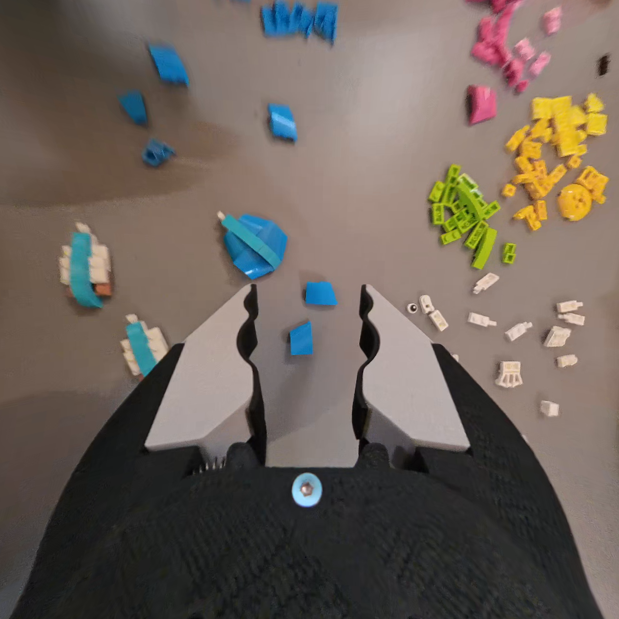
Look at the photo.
1. camera to point (22, 304) distance pls
Roughly is fine.
In this image, the depth of point (22, 304) is roughly 17 cm.
2. Assess if point (145, 270) is at a larger distance from the camera than point (395, 525).
Yes.
3. Estimate how far from the lens point (204, 486) is. Roughly is fine.
Measured from the camera, point (204, 486) is 5 cm away.
4. Based on this photo, what's the distance between point (220, 135) and point (118, 182)? Roughly is fine.
As the crow flies, point (220, 135) to point (118, 182) is 8 cm.
